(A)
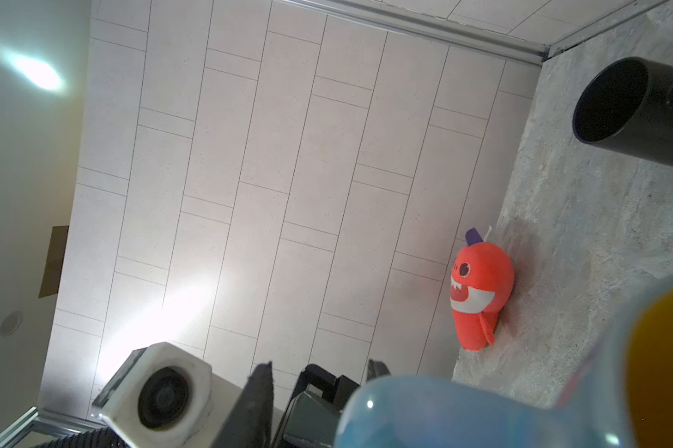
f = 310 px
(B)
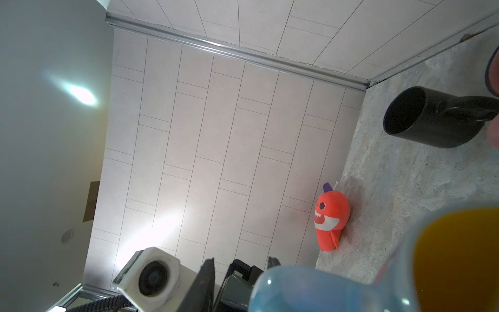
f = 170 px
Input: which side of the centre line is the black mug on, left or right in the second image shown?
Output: right
